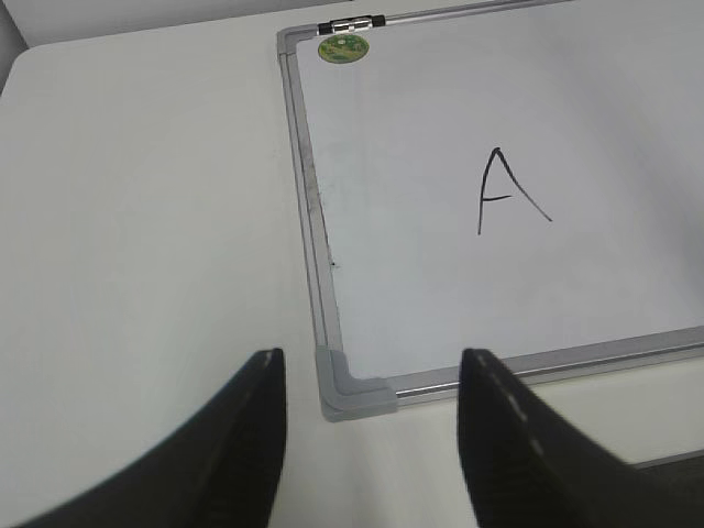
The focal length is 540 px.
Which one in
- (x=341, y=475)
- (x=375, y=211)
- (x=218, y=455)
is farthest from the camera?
(x=375, y=211)

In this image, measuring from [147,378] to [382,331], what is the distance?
0.161 metres

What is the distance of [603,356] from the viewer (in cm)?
35.2

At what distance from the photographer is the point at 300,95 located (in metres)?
0.549

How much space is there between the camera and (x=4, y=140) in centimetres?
53.5

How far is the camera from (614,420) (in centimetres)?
33.0

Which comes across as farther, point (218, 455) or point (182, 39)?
point (182, 39)

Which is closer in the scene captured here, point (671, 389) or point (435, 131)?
point (671, 389)

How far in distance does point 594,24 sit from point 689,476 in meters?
0.472

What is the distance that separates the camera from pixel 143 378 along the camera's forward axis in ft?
1.198

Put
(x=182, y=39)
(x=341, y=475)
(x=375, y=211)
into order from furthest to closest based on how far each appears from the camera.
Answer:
(x=182, y=39) > (x=375, y=211) > (x=341, y=475)

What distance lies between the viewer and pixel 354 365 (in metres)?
0.359

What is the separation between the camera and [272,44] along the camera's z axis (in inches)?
24.22

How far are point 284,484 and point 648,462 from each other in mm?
210

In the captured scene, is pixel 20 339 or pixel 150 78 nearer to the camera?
pixel 20 339

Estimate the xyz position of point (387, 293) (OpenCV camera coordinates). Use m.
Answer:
(0.026, 0.034, 0.394)

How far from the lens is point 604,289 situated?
38.4cm

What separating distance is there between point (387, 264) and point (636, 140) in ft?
0.831

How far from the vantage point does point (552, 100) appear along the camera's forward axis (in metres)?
0.516

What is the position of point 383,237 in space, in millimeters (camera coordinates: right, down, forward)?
(25, -7, 427)

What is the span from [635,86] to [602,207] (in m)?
0.169

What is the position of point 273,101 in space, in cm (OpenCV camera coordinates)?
(-8.0, -14.6, 54.8)

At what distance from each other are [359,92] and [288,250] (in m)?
0.204
